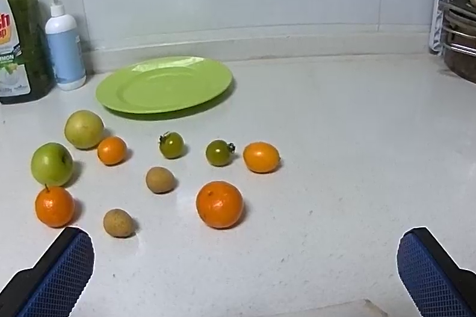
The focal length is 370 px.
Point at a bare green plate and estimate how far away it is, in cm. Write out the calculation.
Location: (163, 85)
Edge pixels: (95, 95), (233, 78)
Size in pixels = √((233 - 95)² + (95 - 78)²) = 139 px
True size ≈ 22.1 cm
Distance from the camera = focal length · true size / size in pixels = 370 · 22.1 / 139 = 58.8 cm
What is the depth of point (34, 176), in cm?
36.0
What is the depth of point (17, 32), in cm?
52.6
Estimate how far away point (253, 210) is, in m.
0.344
